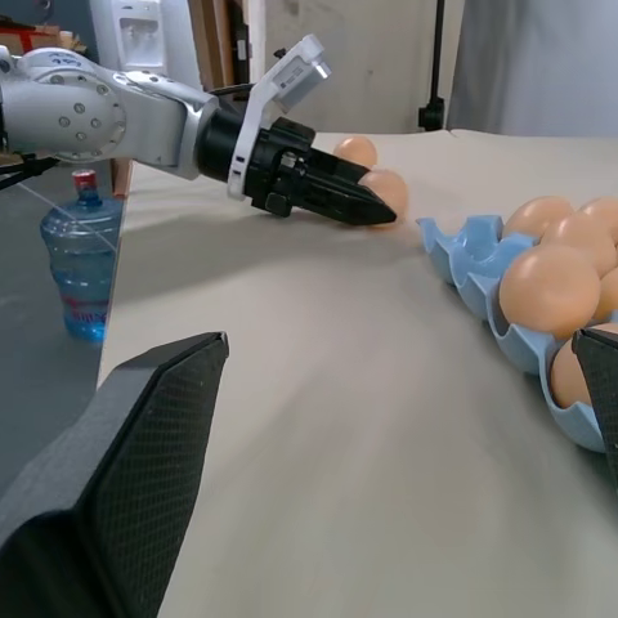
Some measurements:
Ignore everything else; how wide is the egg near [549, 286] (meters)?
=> 0.039
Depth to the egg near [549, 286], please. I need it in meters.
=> 0.211
